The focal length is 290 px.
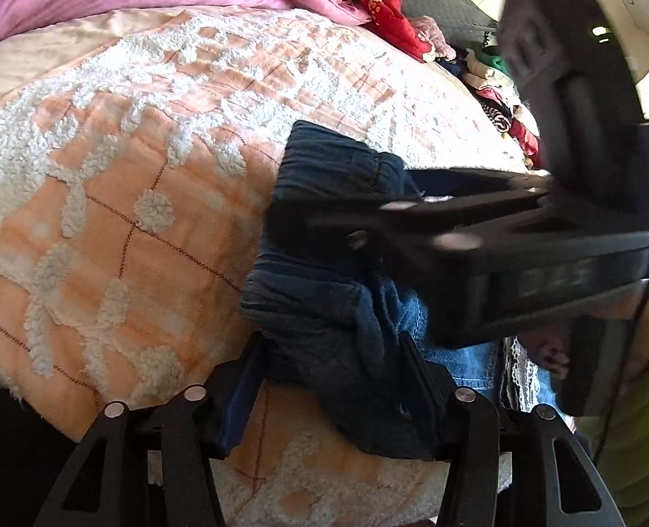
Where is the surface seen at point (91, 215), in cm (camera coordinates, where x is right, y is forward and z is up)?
(-9.9, 9.2, 2.1)

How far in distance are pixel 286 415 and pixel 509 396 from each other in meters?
0.148

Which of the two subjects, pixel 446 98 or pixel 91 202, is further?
pixel 446 98

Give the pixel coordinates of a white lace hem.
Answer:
(519, 373)

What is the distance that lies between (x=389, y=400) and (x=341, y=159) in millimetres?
91

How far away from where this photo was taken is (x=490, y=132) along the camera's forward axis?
2.549ft

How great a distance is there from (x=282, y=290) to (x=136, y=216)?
0.241 feet

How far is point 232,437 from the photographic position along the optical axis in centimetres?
6.7

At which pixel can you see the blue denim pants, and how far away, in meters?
(330,299), 0.086 meters

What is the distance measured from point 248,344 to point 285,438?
0.143 feet

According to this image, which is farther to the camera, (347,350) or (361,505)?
(361,505)

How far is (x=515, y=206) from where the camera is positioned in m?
0.063

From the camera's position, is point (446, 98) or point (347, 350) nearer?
point (347, 350)

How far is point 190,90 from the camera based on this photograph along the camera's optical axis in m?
0.156

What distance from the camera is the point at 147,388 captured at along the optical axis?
0.081 metres

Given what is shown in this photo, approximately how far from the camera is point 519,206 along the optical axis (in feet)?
0.208

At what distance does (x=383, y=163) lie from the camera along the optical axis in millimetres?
111

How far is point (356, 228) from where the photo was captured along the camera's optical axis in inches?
3.06

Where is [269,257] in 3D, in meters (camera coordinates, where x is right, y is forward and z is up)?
(-0.017, 0.086, 0.002)
